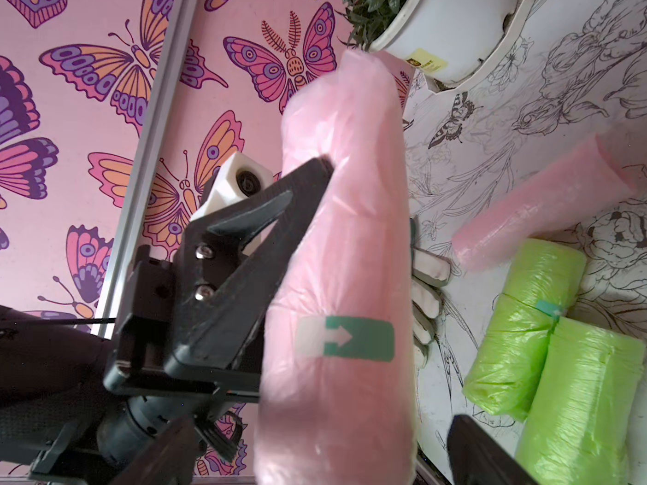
**Question:** Would the stray pink roll at (581, 184) sit on the right once the photo is rotated through 180 degrees?
**Answer:** no

**Question:** If you crop this photo a little at a time from the top edge, which of the stray pink roll at (581, 184) or the green roll at (572, 442) gets cut off first?
**Answer:** the stray pink roll

